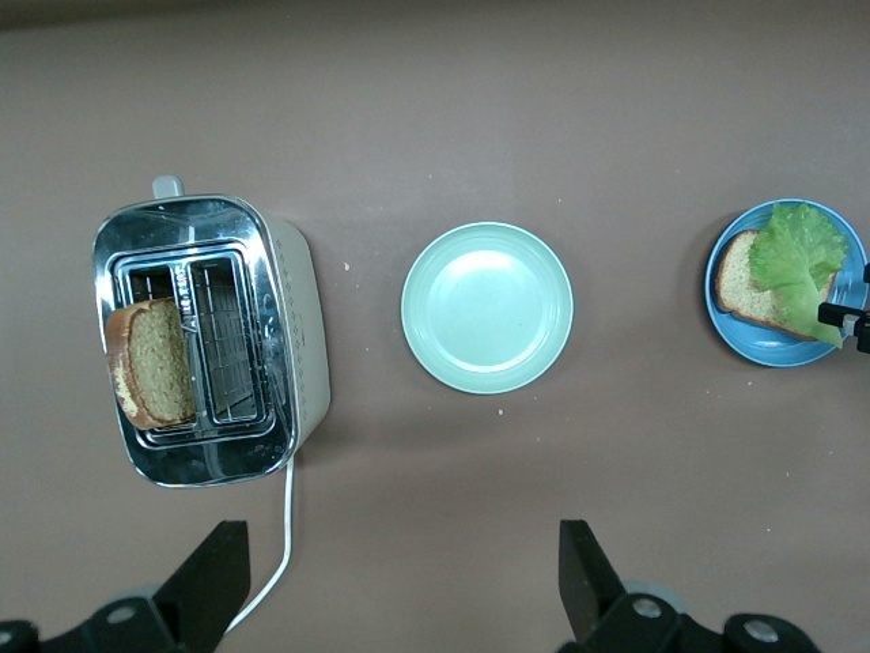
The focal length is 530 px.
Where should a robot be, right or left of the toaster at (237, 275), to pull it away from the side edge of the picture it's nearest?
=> Right
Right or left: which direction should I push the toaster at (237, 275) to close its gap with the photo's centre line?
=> Right
